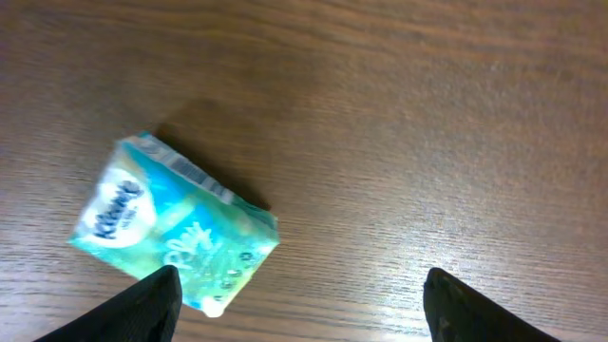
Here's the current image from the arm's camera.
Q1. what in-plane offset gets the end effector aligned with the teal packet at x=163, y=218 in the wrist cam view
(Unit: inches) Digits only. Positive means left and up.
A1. [2.1, 0.2]

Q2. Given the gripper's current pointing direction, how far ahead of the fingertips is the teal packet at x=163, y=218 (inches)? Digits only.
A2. 1.1

